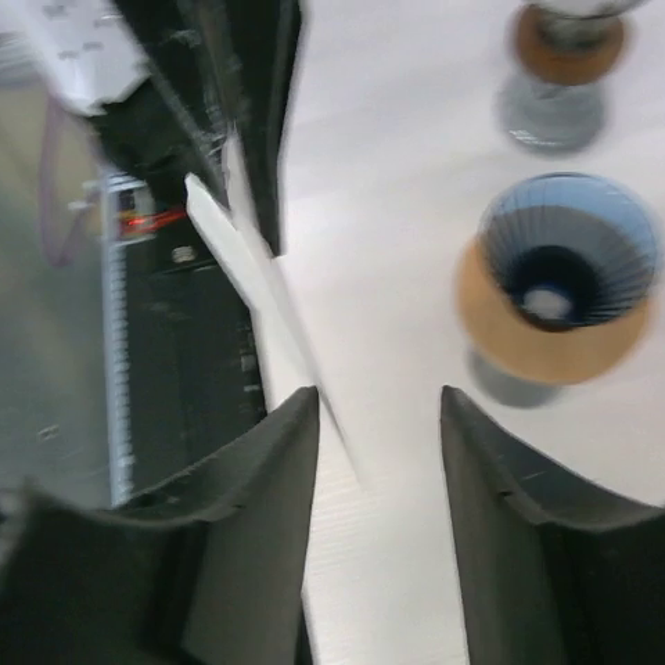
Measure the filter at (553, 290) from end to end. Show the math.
Physical span ≈ 12.1 cm
Endpoints: (531, 380), (583, 175)
Apparent span = √((583 - 531)² + (380 - 175)²) = 211 px
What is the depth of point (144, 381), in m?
0.49
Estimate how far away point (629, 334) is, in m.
0.32
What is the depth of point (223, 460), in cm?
9.2
